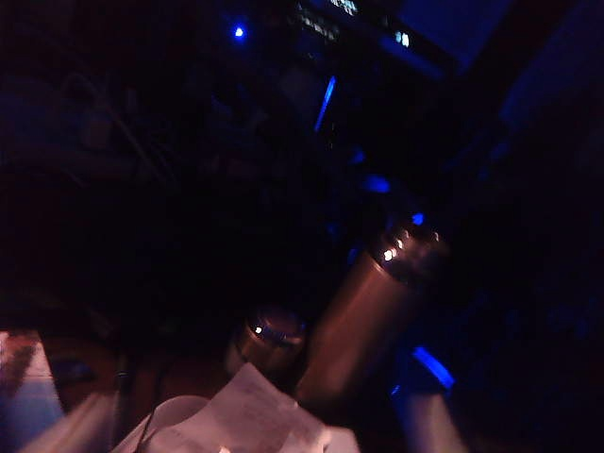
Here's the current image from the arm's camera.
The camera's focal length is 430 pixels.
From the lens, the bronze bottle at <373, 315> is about 0.38 m away.
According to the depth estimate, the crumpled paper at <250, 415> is 0.26 m from the camera.
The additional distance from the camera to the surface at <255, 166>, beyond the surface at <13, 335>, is 0.39 m.
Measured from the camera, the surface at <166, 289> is 0.47 m away.
